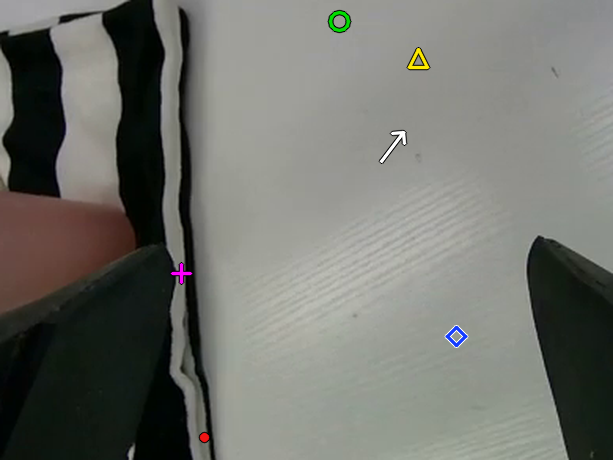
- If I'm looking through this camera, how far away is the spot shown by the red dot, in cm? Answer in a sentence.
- The spot shown by the red dot sits 43.0 cm from the camera.
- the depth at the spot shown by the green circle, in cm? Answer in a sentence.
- The z-distance from the camera to the spot shown by the green circle is 38.0 cm.
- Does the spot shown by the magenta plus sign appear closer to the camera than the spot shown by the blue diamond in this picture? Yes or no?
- no
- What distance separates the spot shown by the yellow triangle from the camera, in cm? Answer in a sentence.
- The distance from the camera to the spot shown by the yellow triangle is 35.5 cm.
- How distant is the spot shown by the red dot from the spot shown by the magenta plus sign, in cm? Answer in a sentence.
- Taking depth into account, the spot shown by the magenta plus sign and the spot shown by the red dot are 10.9 cm apart.
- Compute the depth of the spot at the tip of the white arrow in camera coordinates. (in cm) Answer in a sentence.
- The spot at the tip of the white arrow has a depth from the camera of 36.0 cm.
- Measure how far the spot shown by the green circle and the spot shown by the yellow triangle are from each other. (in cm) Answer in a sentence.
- In the real scene, the spot shown by the green circle and the spot shown by the yellow triangle are separated by 6.1 cm, point to point.
